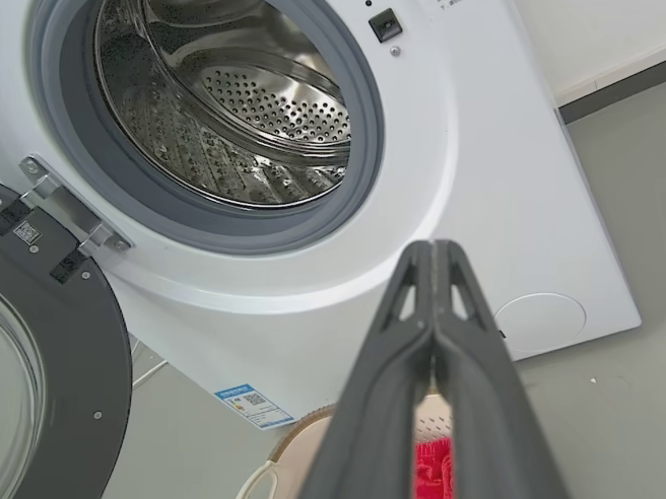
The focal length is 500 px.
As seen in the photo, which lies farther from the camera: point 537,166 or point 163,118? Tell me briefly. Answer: Point 163,118 is the more distant one.
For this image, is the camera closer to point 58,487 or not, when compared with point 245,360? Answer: yes
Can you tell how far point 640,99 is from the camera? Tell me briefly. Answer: It's roughly 92.5 cm from the lens.
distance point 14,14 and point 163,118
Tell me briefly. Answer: Looks like 38.1 cm.
